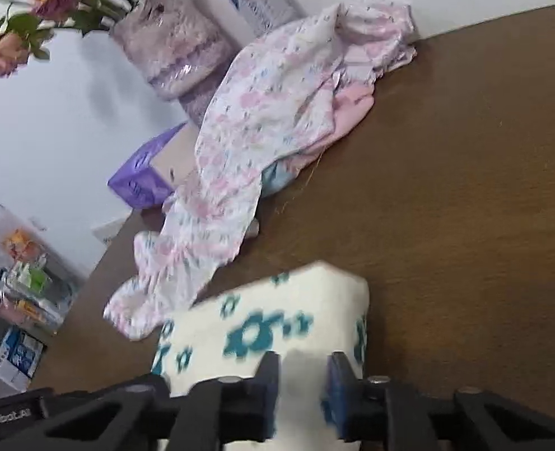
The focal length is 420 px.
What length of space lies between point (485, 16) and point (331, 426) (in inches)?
19.99

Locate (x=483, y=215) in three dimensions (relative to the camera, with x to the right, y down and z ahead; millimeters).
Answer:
(127, -8, 237)

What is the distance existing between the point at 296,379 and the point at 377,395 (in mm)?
78

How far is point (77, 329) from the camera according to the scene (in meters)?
0.488

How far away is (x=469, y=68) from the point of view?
1.206 feet

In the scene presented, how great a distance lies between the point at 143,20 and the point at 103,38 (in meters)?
0.265

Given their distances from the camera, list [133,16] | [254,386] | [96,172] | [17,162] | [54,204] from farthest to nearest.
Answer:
[54,204] > [17,162] > [96,172] > [133,16] > [254,386]

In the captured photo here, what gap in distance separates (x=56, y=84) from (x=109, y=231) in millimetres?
579

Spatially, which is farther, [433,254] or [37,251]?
[37,251]

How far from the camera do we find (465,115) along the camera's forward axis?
12.53 inches

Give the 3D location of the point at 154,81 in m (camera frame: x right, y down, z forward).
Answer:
(-0.180, -0.211, 0.569)

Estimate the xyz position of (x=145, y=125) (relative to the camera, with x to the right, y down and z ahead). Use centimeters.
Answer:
(-28.4, -21.7, 85.6)

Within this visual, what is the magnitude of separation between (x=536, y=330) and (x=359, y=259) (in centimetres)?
13.1

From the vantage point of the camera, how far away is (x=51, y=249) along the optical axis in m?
1.688

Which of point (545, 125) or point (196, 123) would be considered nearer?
point (545, 125)

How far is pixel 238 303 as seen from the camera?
8.77 inches

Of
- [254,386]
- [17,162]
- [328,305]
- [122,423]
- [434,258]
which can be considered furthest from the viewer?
[17,162]

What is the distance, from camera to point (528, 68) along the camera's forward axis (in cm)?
31.3

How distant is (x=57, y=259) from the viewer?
174.3cm

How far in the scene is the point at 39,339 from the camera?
7.395ft

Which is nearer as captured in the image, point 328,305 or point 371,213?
point 328,305

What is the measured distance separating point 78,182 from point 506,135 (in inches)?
45.78

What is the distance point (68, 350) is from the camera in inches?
18.19
